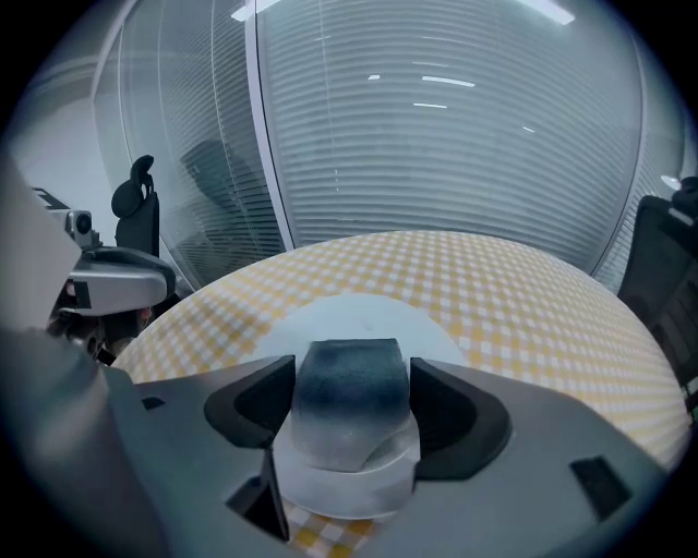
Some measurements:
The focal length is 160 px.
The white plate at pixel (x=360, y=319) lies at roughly 13.9 centimetres from the camera.
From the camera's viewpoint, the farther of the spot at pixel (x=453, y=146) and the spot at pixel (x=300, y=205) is the spot at pixel (x=300, y=205).
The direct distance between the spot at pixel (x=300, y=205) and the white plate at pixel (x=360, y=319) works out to 39.2 centimetres.
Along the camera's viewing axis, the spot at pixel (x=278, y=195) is 40.5 centimetres out.
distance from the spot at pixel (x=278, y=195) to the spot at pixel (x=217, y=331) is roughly 39.0 centimetres
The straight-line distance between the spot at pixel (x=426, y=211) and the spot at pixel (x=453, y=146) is 15.3 centimetres.
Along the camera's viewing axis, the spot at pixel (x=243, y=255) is 62.1 centimetres out.
